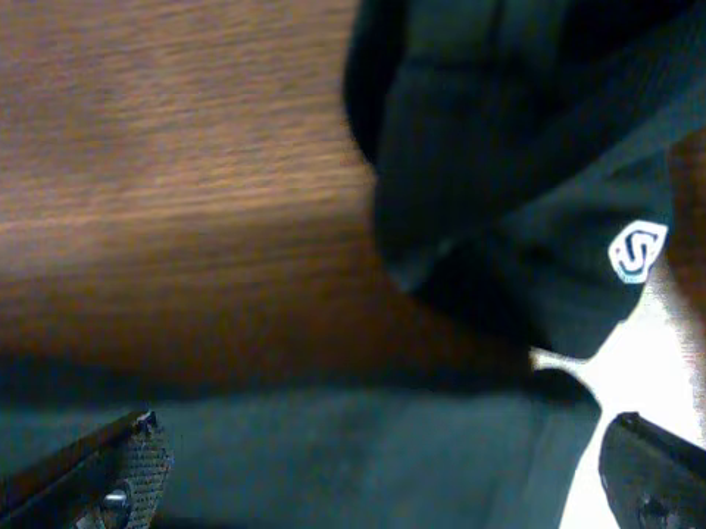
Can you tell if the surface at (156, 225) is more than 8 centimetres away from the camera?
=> yep
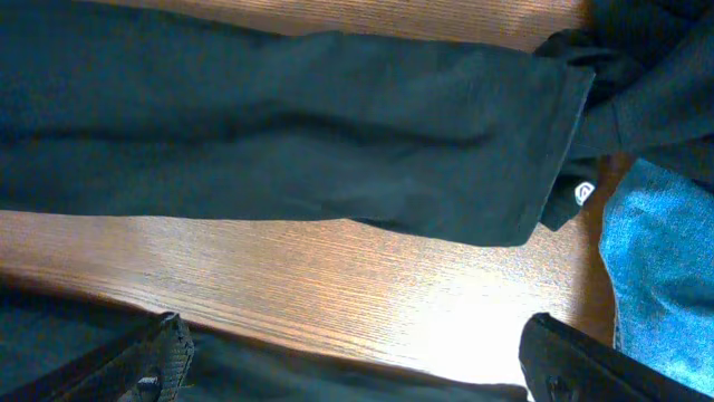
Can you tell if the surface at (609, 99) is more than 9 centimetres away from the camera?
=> yep
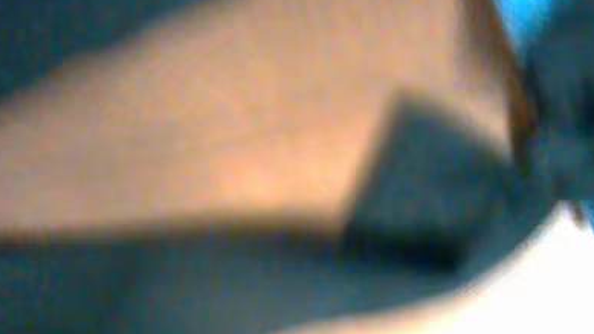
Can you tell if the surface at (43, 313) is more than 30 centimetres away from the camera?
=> yep
